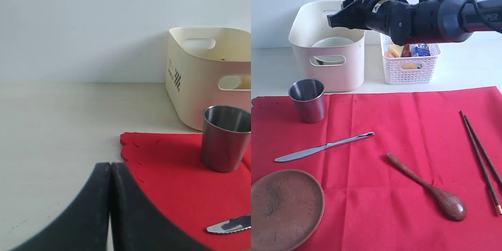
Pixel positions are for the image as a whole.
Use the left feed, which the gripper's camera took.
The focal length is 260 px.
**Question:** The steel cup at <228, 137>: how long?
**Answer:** approximately 9.8 centimetres

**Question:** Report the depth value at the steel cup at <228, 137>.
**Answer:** approximately 34.5 centimetres

